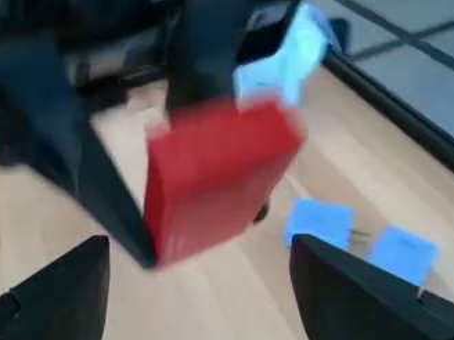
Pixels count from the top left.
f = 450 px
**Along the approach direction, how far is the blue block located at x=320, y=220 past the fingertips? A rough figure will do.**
0.29 meters

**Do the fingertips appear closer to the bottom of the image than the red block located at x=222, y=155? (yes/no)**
Yes

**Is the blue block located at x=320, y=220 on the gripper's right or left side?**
Right

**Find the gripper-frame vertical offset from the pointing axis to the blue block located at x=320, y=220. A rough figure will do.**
Down 0.13 meters

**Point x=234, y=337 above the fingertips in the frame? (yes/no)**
No

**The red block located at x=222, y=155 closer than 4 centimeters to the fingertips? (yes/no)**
Yes

